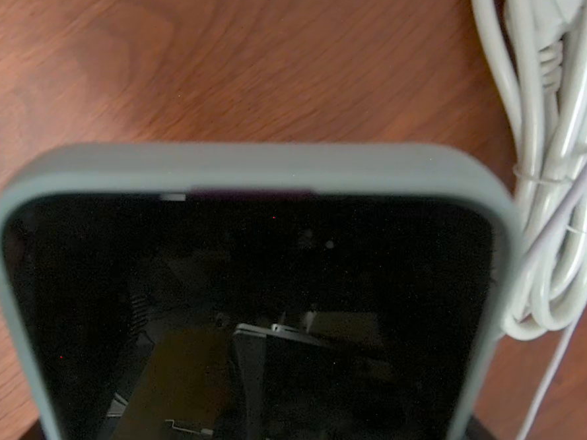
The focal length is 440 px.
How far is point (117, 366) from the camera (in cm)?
7.8
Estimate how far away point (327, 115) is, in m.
0.175
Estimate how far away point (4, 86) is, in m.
0.144
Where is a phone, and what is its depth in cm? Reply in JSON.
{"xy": [238, 384], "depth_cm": 8.0}
